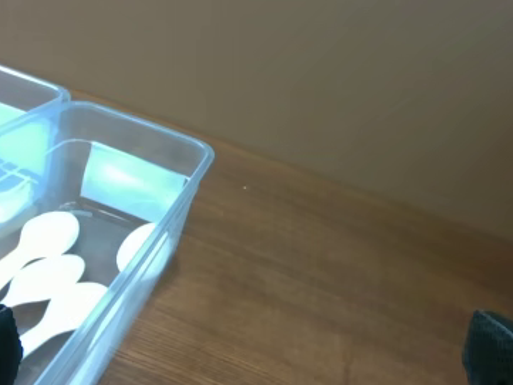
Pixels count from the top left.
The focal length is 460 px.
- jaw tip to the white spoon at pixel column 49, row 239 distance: 31.1 centimetres
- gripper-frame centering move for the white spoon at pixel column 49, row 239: 15.4 centimetres to the left, then 13.6 centimetres down
